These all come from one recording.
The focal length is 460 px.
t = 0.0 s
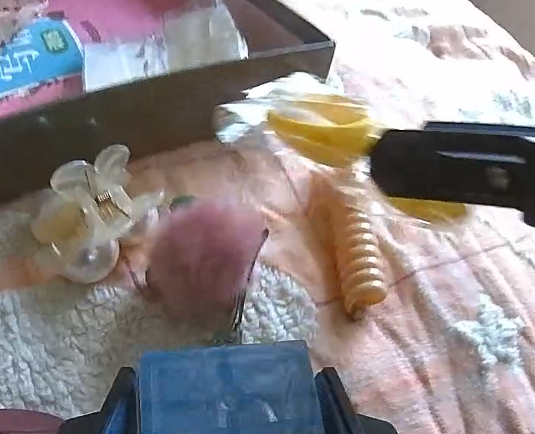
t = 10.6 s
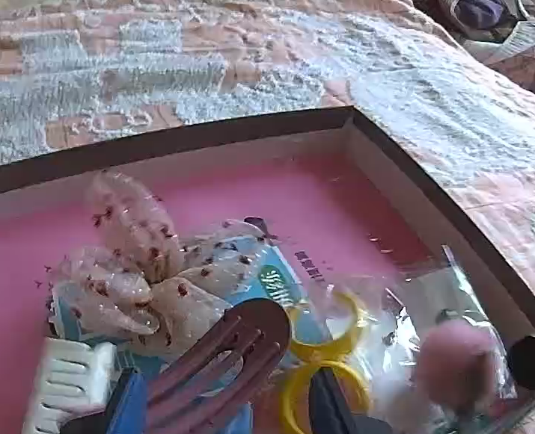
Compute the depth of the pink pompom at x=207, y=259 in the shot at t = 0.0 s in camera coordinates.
0.138 m
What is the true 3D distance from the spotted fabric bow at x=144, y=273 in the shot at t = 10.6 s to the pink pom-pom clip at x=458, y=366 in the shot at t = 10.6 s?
0.145 m
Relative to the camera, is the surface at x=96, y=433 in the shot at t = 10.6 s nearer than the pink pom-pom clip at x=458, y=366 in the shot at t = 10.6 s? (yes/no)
yes
